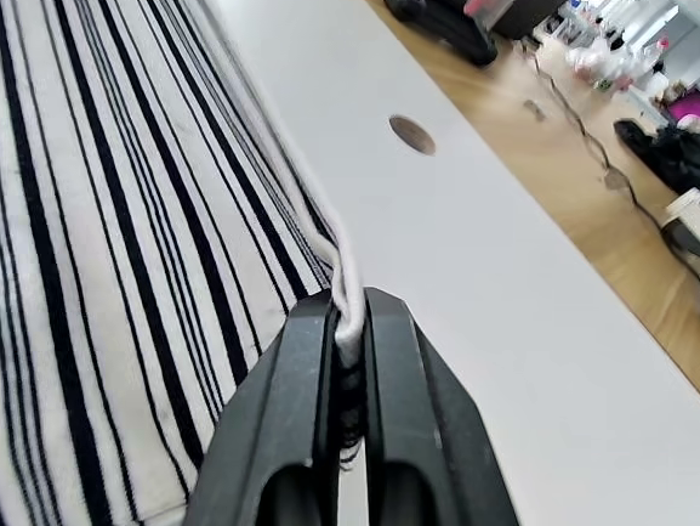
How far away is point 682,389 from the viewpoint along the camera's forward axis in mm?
300

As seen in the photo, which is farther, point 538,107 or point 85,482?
point 538,107

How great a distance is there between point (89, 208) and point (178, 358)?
0.225 ft

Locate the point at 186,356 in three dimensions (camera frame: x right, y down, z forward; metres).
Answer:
(-0.052, 0.030, 0.116)

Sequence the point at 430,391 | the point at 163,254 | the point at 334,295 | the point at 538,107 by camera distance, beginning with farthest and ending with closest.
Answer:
1. the point at 538,107
2. the point at 163,254
3. the point at 334,295
4. the point at 430,391

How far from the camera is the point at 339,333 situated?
7.6cm

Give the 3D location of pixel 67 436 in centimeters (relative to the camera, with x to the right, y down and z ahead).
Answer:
(-7.2, 4.4, 9.3)

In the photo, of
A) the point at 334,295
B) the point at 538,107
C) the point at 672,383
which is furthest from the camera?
the point at 538,107

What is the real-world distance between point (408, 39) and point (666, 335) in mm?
452

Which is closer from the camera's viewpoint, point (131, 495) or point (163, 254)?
point (131, 495)

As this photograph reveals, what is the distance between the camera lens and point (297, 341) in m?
0.07

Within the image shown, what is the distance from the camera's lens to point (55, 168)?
14.1cm

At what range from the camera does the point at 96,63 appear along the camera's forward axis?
17.8 cm

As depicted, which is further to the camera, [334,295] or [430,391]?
[334,295]

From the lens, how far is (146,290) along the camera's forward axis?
123mm

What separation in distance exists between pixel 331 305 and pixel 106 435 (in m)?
0.07

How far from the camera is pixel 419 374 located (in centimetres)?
6.4

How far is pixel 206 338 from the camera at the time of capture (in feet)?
0.40

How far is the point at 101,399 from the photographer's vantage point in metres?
0.10

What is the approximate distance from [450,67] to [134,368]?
21.46 inches

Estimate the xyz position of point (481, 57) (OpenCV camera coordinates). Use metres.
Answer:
(0.204, -0.318, 0.581)

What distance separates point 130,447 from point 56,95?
14.6 cm

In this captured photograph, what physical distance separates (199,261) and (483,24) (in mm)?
665
